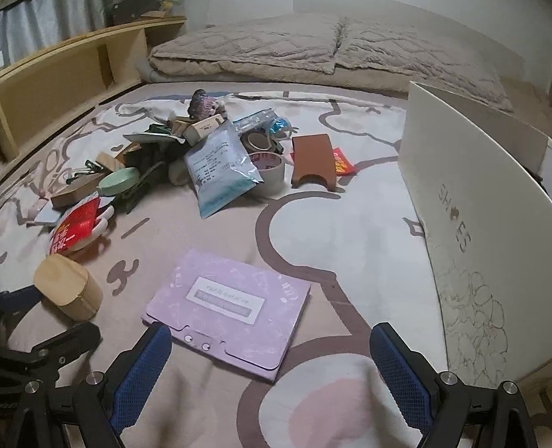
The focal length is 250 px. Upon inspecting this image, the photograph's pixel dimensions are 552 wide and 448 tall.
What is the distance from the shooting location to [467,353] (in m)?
0.10

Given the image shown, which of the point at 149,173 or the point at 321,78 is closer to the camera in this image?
the point at 149,173

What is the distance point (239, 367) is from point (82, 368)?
0.385 feet

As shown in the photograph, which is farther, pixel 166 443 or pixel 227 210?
pixel 227 210

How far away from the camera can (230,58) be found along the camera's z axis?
2.467 ft

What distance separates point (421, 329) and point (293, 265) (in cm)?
10.4

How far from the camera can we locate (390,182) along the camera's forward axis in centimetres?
27.3

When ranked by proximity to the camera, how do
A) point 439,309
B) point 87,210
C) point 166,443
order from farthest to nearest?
point 87,210
point 439,309
point 166,443

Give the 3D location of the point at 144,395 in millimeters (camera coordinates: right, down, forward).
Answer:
(-49, 62, 68)

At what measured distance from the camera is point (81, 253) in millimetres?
197

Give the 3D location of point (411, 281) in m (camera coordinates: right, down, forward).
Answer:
(0.104, 0.042, 0.170)

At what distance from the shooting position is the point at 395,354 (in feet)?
0.27

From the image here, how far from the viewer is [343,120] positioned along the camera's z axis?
0.40 m

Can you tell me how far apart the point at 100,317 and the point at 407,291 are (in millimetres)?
232

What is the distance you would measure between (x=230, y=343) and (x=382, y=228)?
0.16m

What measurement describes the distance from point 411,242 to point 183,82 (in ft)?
3.01

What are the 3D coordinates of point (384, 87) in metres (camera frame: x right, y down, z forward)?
(0.349, -0.455, 0.686)

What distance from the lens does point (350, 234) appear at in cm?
20.9

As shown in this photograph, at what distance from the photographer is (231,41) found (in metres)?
0.74

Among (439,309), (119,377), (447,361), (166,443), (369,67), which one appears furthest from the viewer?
(369,67)

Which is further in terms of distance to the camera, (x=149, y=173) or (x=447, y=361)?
(x=149, y=173)

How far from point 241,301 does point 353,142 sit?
11.48 inches

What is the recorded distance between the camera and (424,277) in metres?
0.17
